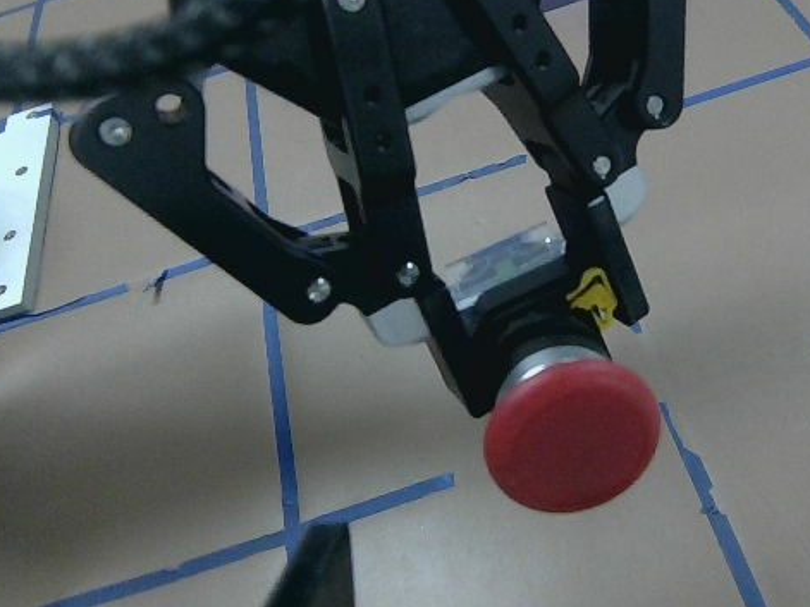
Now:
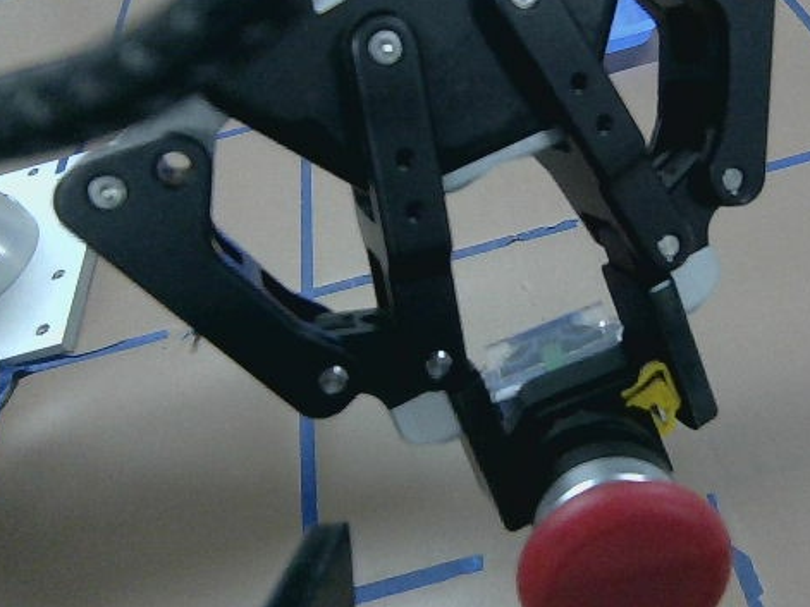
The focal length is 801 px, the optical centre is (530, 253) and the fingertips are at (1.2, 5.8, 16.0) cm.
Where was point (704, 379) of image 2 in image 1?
[636, 280]
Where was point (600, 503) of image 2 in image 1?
[550, 380]
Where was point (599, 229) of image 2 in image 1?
[542, 155]
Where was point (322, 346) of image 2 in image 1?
[307, 261]
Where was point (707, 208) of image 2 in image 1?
[634, 132]
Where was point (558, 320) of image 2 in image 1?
[509, 239]
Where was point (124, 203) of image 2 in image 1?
[131, 141]
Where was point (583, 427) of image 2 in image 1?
[534, 324]
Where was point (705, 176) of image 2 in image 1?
[632, 103]
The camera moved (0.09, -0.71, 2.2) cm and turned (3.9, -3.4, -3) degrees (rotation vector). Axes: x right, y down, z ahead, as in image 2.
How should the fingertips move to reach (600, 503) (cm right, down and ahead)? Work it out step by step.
Same point in image 1: (550, 380)
Lens distortion: small
With the camera's turn undone = (550, 380) rotated by (-3.9, 3.4, 3) degrees = (590, 439)
Shift in y = 439 - 503 = -64 px
Pixels from centre = 439 - 253 = 186 px
Depth = (focal length · move down - pixels from centre · move ahead) / shift = (801 · (-0.71) - 186 · 2.2) / (-64) = (-568.71 - 409.2) / (-64) = -977.91 / (-64) = 15.3 cm
Right of the camera = (x - centre x) · depth / focal length = (600 - 530) · 15.3 / 801 = 1.3 cm
Down from the camera = (y - centre y) · depth / focal length = (503 - 253) · 15.3 / 801 = 4.8 cm
From the fingertips = (right, down, depth) - fingertips = (1.3, 4.8, 15.3) - (1.2, 5.8, 16.0) = (0.1, -1.0, -0.7) cm
Between the fingers? maybe
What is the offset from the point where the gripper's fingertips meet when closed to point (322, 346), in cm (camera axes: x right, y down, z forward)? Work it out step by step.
Same point in image 1: (307, 261)
Lens distortion: small
With the camera's turn undone = (307, 261) rotated by (-3.9, 3.4, 3) degrees = (355, 305)
Shift in y = 305 - 346 = -41 px
Pixels from centre = 305 - 253 = 52 px
Depth = (focal length · move down - pixels from centre · move ahead) / shift = (801 · (-0.71) - 52 · 2.2) / (-41) = (-568.71 - 114.4) / (-41) = -683.11 / (-41) = 16.7 cm
Right of the camera = (x - centre x) · depth / focal length = (322 - 530) · 16.7 / 801 = -4.3 cm
Down from the camera = (y - centre y) · depth / focal length = (346 - 253) · 16.7 / 801 = 1.9 cm
From the fingertips = (right, down, depth) - fingertips = (-4.3, 1.9, 16.7) - (1.2, 5.8, 16.0) = (-5.5, -3.9, 0.7) cm
Between the fingers? no
